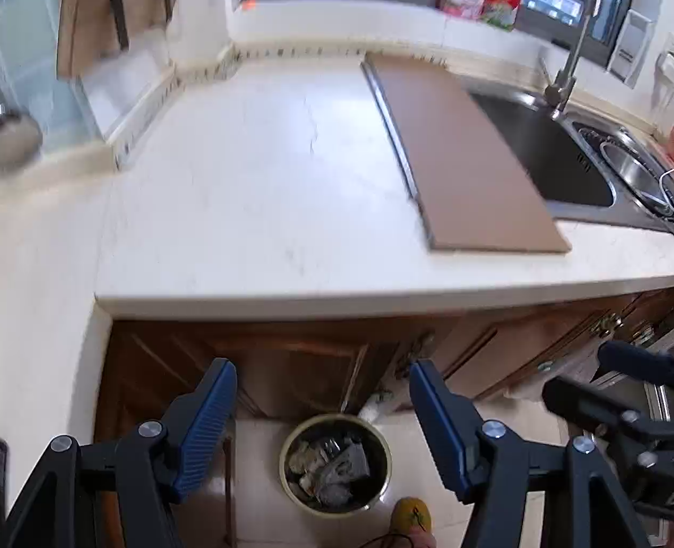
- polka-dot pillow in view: false
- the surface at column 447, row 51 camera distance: 64 centimetres
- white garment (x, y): white garment not visible
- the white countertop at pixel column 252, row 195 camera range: 36 centimetres
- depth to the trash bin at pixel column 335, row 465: 82 centimetres
